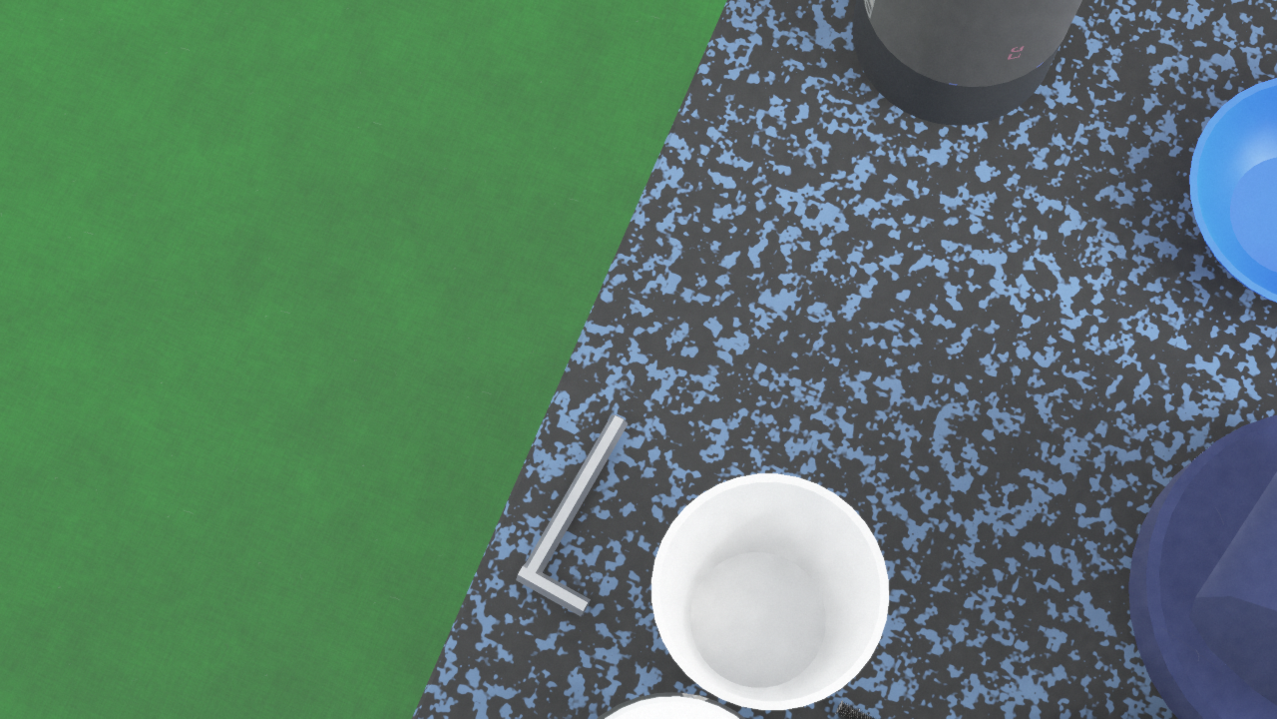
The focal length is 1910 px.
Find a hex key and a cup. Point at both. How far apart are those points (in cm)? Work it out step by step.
Hex key: at (564, 520), depth ≈ 76.0 cm
Cup: at (770, 591), depth ≈ 75.5 cm
Offset across the image ≈ 8.7 cm
Depth offset = 76.0 - 75.5 = 0.5 cm
Total distance = √(offset across the image² + depth offset²) = √(8.7² + 0.5²) = 8.7 cm
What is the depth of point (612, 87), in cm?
151.2
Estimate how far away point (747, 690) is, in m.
0.72
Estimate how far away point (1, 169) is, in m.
1.49
